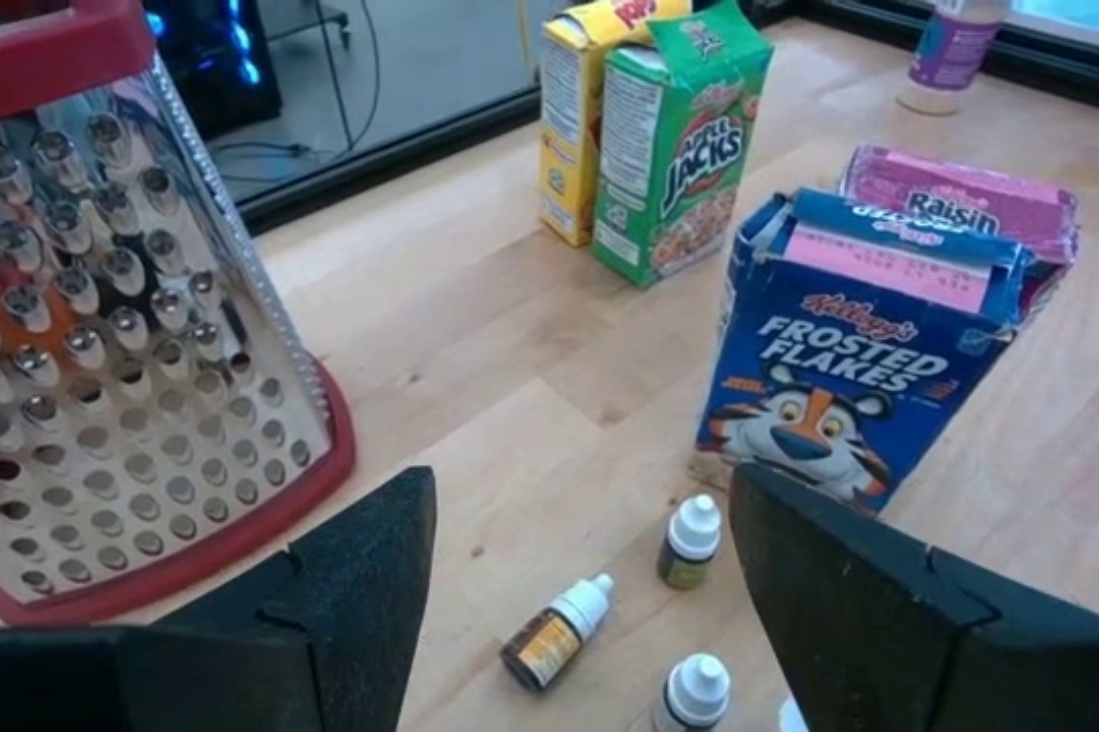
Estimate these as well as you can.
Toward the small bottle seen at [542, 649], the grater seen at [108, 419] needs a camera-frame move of 14 centimeters to the right, 8 centimeters down and 1 centimeter forward.
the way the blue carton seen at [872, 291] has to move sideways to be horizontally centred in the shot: left.
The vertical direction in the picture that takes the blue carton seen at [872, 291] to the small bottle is down.
